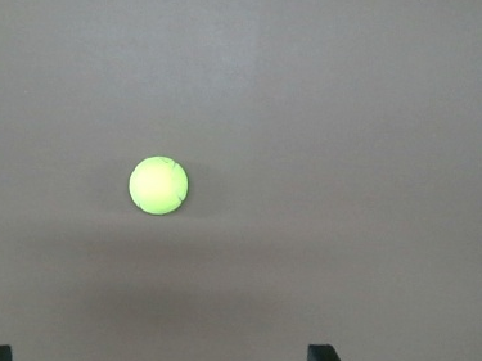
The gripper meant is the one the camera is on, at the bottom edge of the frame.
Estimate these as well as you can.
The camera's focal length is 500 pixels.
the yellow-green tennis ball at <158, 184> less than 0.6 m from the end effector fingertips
Yes.
